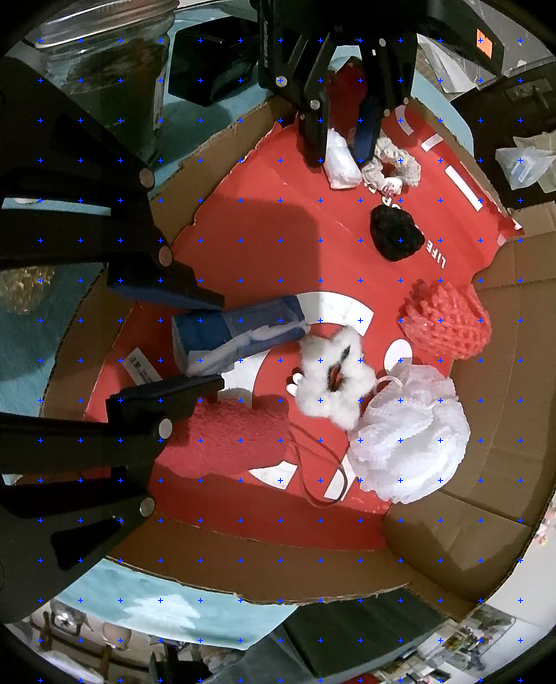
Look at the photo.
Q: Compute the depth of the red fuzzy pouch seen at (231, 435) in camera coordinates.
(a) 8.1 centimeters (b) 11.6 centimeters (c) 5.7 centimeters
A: (b) 11.6 centimeters
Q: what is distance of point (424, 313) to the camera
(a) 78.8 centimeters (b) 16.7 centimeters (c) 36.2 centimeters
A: (b) 16.7 centimeters
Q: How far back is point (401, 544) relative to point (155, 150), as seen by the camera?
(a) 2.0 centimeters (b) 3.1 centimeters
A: (b) 3.1 centimeters
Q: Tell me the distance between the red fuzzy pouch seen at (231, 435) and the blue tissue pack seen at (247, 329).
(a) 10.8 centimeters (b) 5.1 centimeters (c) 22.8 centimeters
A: (b) 5.1 centimeters
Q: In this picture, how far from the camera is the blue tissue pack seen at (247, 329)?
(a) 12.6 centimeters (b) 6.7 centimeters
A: (a) 12.6 centimeters
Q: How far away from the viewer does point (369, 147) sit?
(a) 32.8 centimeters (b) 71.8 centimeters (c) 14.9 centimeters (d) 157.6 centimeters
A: (c) 14.9 centimeters
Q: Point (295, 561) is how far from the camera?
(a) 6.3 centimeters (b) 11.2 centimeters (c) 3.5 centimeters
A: (b) 11.2 centimeters
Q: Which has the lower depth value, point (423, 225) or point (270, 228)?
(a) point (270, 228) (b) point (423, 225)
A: (a) point (270, 228)
